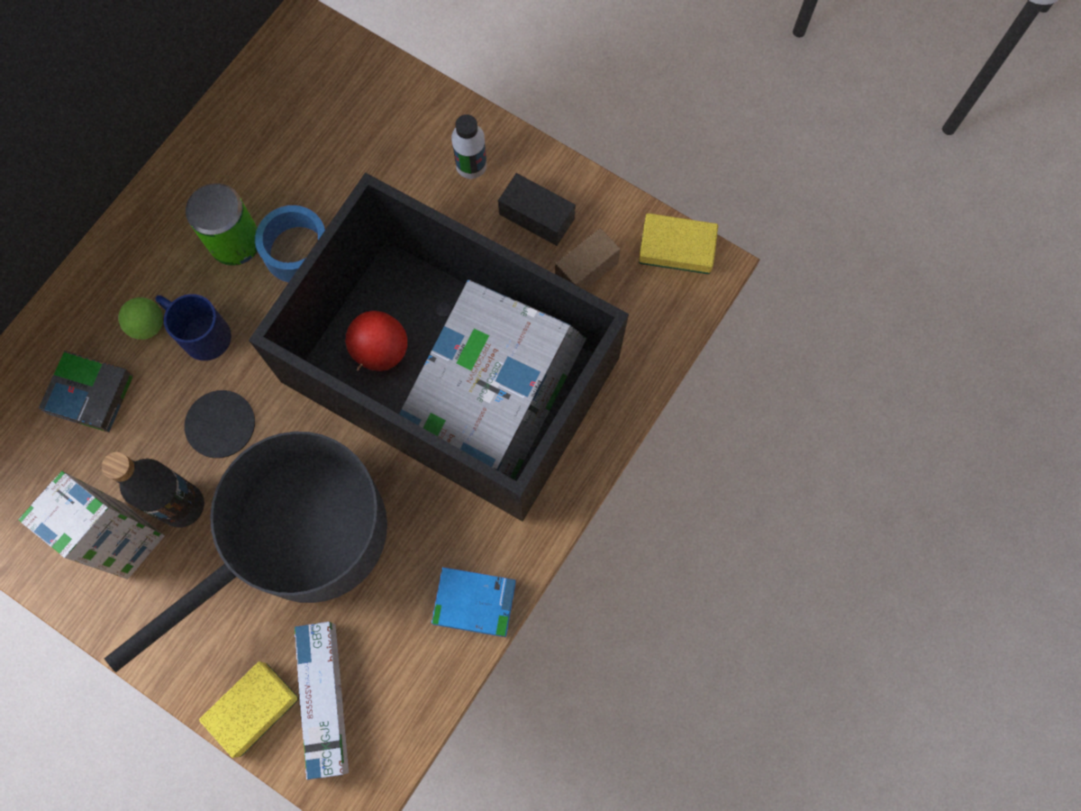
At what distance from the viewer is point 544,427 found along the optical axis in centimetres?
145.0

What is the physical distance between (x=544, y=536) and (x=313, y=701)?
352 mm

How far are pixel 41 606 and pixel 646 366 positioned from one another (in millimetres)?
845

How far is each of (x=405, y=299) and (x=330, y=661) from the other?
0.496 meters

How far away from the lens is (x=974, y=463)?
207.4 centimetres

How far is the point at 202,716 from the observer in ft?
4.326

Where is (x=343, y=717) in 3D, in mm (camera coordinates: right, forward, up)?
(-244, 1347, -387)

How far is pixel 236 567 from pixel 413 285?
452 mm

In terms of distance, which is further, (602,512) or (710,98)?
(710,98)

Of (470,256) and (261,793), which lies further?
(261,793)

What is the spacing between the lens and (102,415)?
1427mm

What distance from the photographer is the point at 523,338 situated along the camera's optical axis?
1338 millimetres

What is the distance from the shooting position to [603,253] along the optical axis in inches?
57.80

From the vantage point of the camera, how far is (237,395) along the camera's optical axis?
1462 mm

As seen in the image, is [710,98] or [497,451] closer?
[497,451]

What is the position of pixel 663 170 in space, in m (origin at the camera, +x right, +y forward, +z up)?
(0.255, 2.247, 0.486)

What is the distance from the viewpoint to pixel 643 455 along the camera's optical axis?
6.820ft
